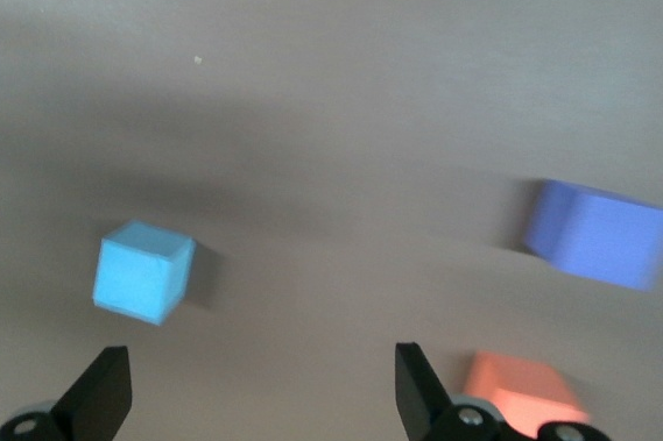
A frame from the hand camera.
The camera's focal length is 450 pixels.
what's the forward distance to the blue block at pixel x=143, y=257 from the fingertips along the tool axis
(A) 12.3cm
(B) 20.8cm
B
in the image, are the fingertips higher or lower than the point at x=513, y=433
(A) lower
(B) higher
B
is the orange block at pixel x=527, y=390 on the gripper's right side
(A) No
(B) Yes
B
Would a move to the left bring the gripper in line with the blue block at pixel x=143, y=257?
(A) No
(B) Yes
B
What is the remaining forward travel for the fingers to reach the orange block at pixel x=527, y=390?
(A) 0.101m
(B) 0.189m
B
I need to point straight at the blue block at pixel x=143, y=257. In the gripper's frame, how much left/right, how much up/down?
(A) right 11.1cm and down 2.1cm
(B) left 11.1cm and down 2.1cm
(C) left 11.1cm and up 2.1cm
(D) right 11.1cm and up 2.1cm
B
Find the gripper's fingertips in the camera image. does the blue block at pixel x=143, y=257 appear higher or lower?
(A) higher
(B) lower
A
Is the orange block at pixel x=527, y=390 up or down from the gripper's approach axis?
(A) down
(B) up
A
